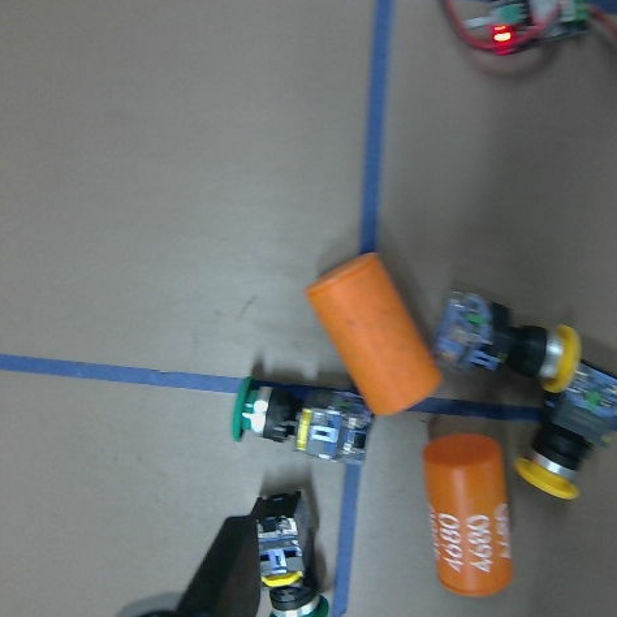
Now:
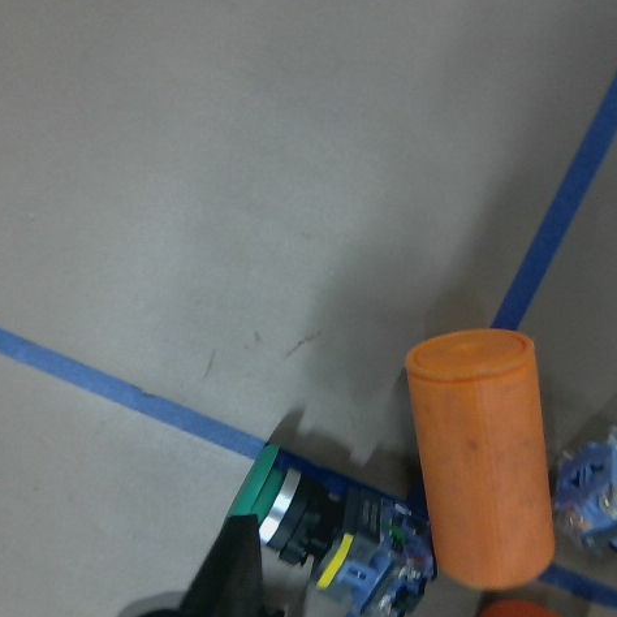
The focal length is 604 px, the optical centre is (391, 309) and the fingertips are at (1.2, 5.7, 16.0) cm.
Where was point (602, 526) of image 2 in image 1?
[459, 352]
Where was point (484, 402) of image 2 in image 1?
[347, 293]
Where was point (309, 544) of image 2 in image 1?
[287, 426]
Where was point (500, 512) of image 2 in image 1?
[384, 358]
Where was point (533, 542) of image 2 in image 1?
[416, 374]
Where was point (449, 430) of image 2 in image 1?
[335, 318]
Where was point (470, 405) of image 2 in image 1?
[340, 298]
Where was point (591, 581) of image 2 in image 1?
[495, 405]
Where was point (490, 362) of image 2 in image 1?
[344, 270]
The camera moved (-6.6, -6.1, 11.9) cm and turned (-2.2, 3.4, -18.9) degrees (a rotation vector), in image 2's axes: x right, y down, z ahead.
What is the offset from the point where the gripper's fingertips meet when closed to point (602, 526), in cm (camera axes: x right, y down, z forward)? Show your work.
Match in image 1: (459, 352)
Lens distortion: small
Corrected for the turn = (459, 352) rotated by (2.2, -3.4, 18.9) degrees = (410, 343)
Parallax in x = 410 - 602 = -192 px
Pixels from centre = 410 - 391 = 19 px
Depth = (focal length × move right - pixels from centre × move ahead) / parallax = (604 × (-6.6) - 19 × 11.9) / (-192) = (-3986.4 - 226.1) / (-192) = -4212.5 / (-192) = 21.9 cm
Right of the camera = (x - centre x) × depth / focal length = (602 - 391) × 21.9 / 604 = 7.7 cm
Down from the camera = (y - centre y) × depth / focal length = (526 - 309) × 21.9 / 604 = 7.9 cm
Offset = (right, down, depth) - fingertips = (7.7, 7.9, 21.9) - (1.2, 5.7, 16.0) = (6.5, 2.2, 5.9) cm
Between the fingers? no
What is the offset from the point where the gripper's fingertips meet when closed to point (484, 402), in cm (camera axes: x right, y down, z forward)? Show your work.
Match in image 1: (347, 293)
Lens distortion: small
Corrected for the turn = (347, 293) rotated by (2.2, -3.4, 18.9) degrees = (323, 251)
Parallax in x = 323 - 484 = -161 px
Pixels from centre = 323 - 391 = -68 px
Depth = (focal length × move right - pixels from centre × move ahead) / parallax = (604 × (-6.6) - (-68) × 11.9) / (-161) = (-3986.4 - (-809.2)) / (-161) = -3177.2 / (-161) = 19.7 cm
Right of the camera = (x - centre x) × depth / focal length = (484 - 391) × 19.7 / 604 = 3.0 cm
Down from the camera = (y - centre y) × depth / focal length = (402 - 309) × 19.7 / 604 = 3.0 cm
Offset = (right, down, depth) - fingertips = (3.0, 3.0, 19.7) - (1.2, 5.7, 16.0) = (1.8, -2.7, 3.7) cm
Between the fingers? no
